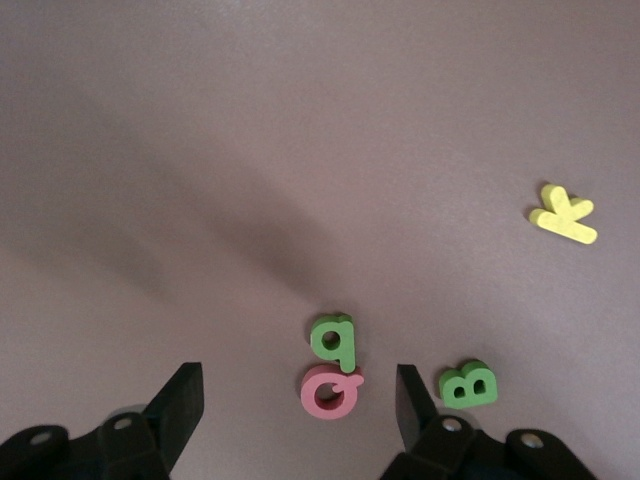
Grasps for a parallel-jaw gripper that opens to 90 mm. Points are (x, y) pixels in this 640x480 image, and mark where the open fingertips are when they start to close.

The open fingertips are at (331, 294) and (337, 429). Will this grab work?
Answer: Yes

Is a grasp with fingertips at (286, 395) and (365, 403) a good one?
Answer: Yes

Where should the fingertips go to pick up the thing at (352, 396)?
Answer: [[323, 297], [340, 426]]

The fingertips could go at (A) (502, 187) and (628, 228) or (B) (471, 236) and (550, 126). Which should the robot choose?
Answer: A

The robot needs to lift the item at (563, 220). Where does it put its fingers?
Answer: [[543, 251], [586, 175]]

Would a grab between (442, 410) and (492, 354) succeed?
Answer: Yes

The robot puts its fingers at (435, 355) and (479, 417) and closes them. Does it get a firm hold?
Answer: Yes

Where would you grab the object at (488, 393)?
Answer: [[462, 347], [466, 413]]

